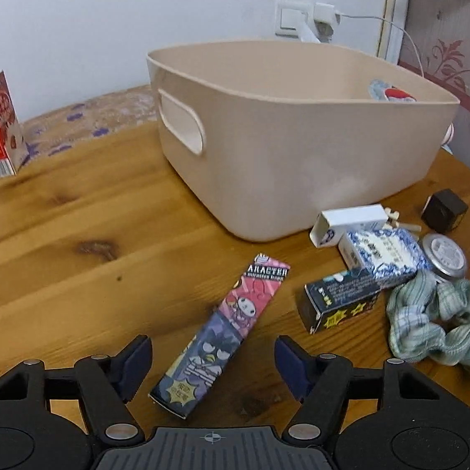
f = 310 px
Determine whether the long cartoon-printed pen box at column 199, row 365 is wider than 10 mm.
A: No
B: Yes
B
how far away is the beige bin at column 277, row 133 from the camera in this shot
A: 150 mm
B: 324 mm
A
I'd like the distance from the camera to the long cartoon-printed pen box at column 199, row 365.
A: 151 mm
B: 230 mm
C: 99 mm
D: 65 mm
A
